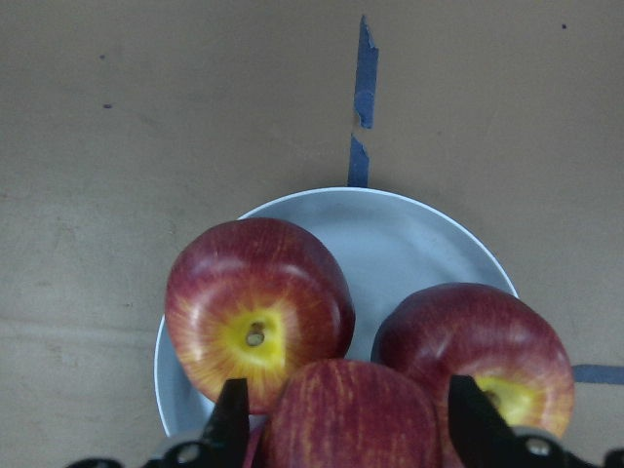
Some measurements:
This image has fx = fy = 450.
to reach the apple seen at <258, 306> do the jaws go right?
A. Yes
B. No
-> B
